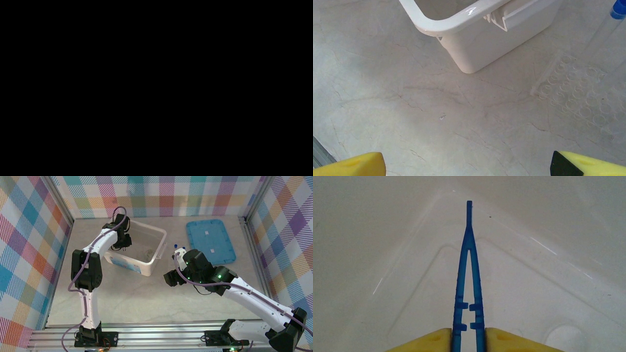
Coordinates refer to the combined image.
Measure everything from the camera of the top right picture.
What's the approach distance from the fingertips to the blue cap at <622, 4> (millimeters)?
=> In the gripper's forward direction, the gap from the tips to the blue cap at <622, 4> measures 121 millimeters.
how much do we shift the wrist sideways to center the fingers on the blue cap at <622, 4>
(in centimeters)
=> To be in line with the blue cap at <622, 4>, the fingertips should slide 13.5 centimeters to the right.
